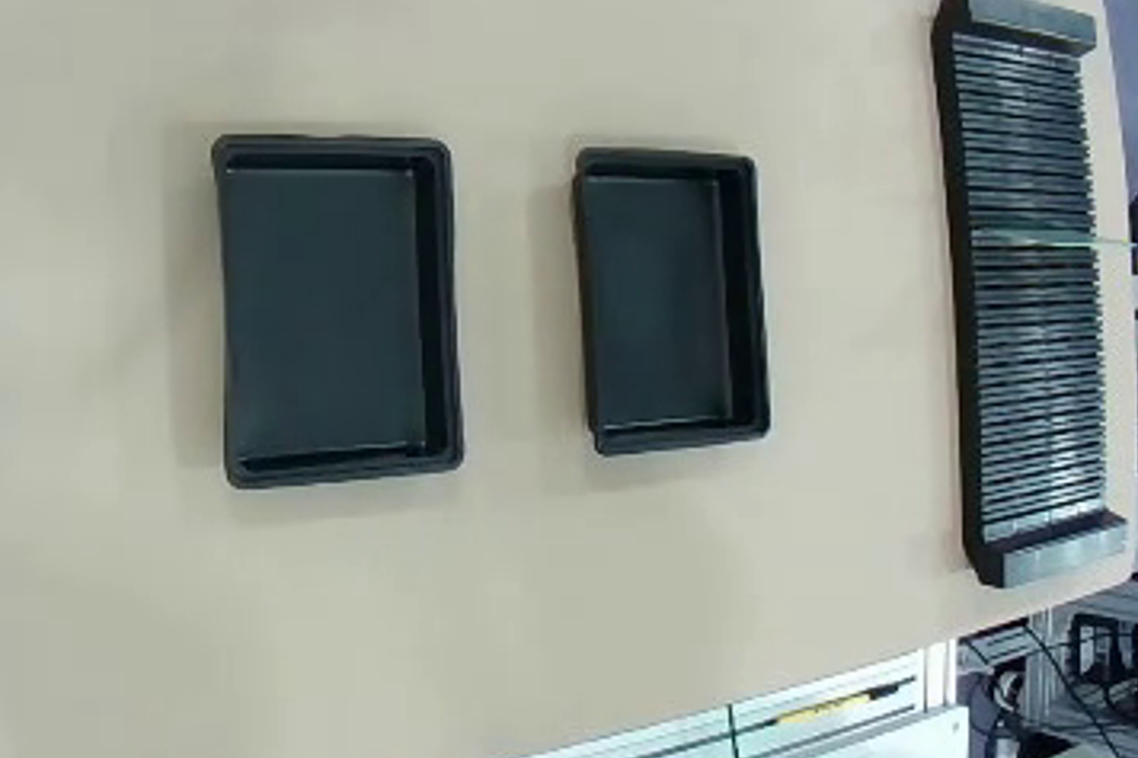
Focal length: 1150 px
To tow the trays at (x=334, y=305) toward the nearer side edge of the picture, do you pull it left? Yes.
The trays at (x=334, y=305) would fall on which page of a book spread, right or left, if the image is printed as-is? Left.
